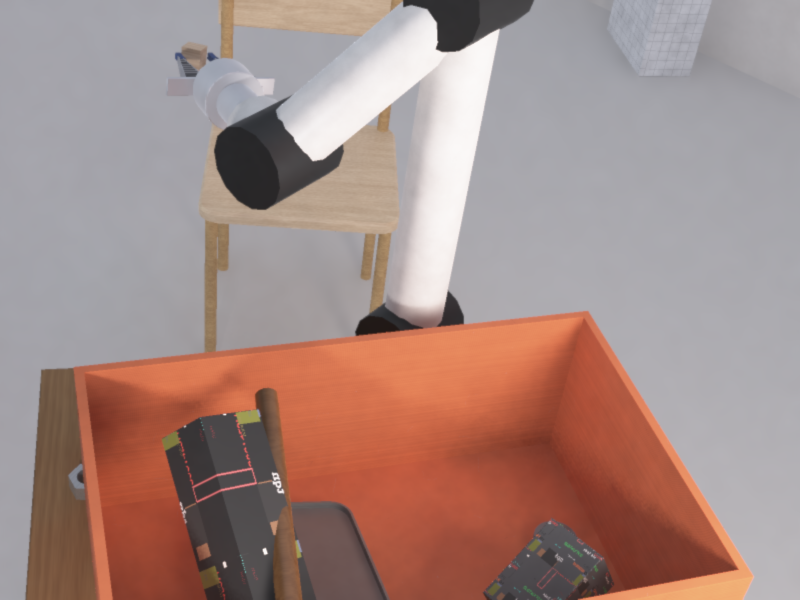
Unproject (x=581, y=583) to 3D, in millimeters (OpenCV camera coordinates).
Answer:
(188, 294, 1217)

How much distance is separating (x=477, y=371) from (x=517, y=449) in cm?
16.7

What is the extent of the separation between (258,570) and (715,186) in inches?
113.95

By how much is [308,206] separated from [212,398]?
4.254 ft

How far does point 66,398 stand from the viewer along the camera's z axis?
1.509m

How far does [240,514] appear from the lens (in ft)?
3.669

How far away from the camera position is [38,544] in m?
1.328

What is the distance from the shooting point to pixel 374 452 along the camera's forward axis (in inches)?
57.13

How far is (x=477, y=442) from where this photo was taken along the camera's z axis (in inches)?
58.87

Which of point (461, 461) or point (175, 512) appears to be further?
point (461, 461)

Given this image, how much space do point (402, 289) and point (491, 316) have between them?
170.1 cm

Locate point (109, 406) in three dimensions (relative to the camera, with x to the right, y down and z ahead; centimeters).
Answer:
(-31.7, 11.6, 127.8)

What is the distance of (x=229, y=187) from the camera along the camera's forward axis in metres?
1.263

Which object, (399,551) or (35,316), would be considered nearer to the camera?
(399,551)

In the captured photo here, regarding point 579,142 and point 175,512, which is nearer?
point 175,512

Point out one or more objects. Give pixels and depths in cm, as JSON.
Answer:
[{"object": "cube", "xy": [195, 54], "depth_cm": 147.8}]

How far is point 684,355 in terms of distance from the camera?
119.64 inches

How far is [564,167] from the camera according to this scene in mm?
3690
